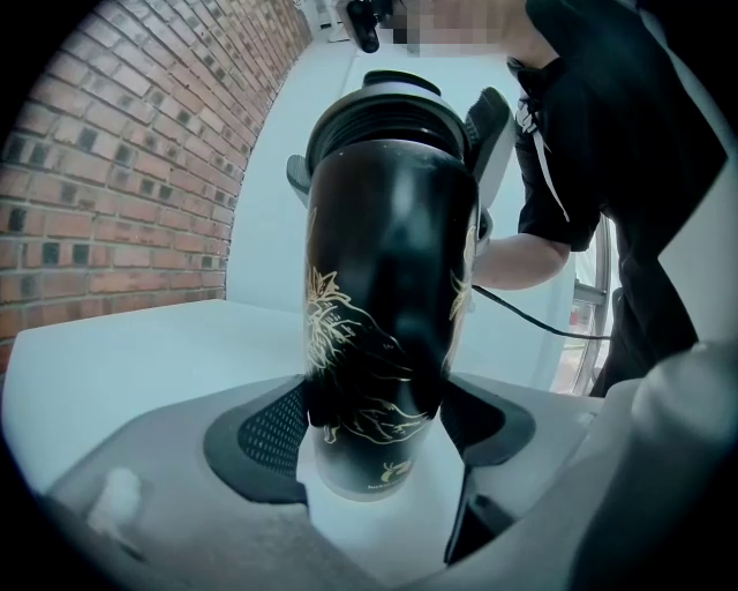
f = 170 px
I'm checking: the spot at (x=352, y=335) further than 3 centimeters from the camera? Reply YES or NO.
YES
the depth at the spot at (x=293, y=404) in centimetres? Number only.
8.5
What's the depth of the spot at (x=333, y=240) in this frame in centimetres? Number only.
6.8
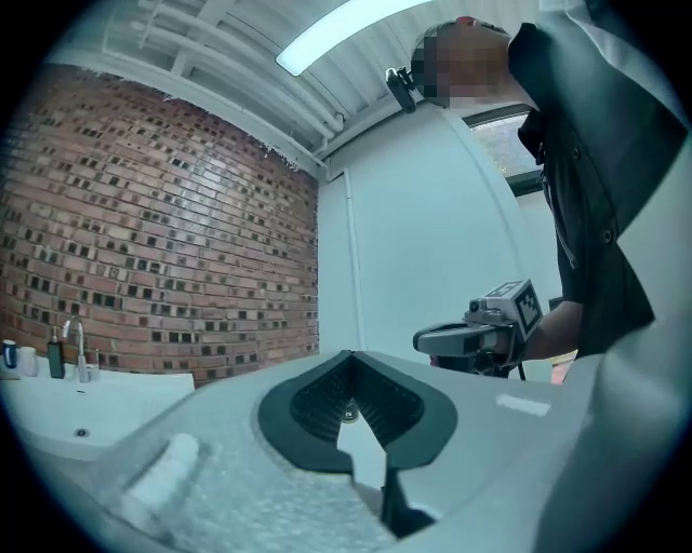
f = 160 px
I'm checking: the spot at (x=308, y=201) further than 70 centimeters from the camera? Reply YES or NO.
YES
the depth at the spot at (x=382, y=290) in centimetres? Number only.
97.8
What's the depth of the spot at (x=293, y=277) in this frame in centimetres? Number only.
112.5
